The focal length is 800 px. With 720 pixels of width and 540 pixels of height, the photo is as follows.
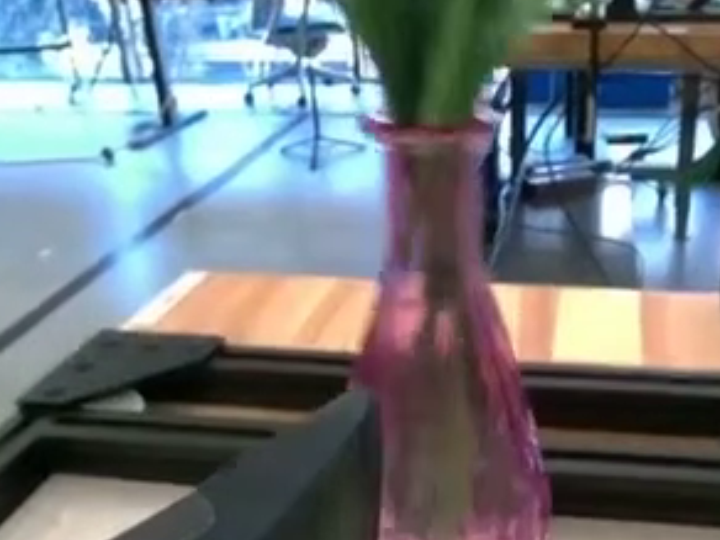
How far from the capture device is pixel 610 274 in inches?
87.66

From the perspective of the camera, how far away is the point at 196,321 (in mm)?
395

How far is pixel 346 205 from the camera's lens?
3.146m

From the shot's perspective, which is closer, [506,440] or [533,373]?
[506,440]

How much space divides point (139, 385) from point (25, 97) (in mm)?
5078

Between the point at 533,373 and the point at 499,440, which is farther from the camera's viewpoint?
the point at 533,373

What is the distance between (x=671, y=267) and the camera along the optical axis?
2.248 meters

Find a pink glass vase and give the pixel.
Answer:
(452,452)

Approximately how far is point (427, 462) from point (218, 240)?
9.051 ft

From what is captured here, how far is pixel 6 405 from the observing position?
203.4 cm

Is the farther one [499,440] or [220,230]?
[220,230]

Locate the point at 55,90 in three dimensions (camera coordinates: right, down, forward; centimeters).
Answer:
(-168.5, -101.4, 482.7)

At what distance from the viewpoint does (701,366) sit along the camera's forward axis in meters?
0.306

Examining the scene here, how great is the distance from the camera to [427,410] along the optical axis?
0.183 metres

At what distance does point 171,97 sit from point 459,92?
4423mm

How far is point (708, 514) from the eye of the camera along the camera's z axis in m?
0.237

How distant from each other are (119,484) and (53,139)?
14.515ft

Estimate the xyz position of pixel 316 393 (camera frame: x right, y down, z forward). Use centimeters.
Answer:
(-1.5, 4.7, 30.8)
